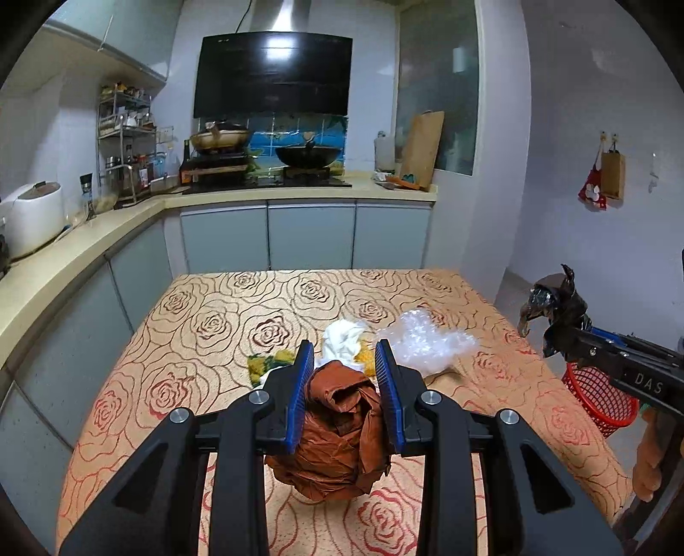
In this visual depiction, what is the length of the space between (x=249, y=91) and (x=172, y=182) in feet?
2.030

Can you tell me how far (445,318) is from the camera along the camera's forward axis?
42.4 cm

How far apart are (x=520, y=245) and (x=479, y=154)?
5.546 feet

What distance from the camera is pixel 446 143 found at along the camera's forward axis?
99.3 cm

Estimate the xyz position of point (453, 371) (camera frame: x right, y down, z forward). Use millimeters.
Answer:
(149, 115, 316)

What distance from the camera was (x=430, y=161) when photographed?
1.061m

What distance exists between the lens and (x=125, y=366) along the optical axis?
263mm

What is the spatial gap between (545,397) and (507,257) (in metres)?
0.995

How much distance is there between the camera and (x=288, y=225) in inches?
40.01

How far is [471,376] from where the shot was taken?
0.305 meters

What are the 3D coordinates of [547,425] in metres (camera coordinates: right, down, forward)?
(0.256, 0.175, 0.216)

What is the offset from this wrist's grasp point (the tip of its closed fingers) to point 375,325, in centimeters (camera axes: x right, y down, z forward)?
(5.2, 2.9, 26.9)

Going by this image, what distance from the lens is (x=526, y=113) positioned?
0.739m

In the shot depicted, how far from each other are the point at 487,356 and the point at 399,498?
0.822ft

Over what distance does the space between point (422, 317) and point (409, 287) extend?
23.3 cm

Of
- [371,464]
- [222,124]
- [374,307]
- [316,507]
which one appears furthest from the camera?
[222,124]

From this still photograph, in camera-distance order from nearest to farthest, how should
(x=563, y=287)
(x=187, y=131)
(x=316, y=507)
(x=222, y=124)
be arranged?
(x=563, y=287), (x=316, y=507), (x=222, y=124), (x=187, y=131)

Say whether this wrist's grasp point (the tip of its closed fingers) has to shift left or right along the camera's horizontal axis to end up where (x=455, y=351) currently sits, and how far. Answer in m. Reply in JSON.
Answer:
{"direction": "right", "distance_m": 0.140}

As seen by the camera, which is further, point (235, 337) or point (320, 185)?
point (320, 185)

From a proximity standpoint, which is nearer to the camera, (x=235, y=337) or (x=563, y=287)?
(x=563, y=287)

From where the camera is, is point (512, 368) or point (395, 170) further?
point (395, 170)

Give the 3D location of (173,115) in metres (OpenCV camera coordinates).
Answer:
(-0.948, -0.950, 1.030)

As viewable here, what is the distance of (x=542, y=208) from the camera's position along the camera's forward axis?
5.607 feet

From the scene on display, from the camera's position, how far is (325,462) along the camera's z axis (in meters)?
0.084

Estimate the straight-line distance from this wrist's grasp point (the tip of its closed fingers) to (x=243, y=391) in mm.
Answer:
200

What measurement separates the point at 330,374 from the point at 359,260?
1.080 m

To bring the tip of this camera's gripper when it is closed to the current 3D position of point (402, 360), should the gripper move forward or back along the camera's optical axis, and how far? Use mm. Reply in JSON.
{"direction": "forward", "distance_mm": 141}
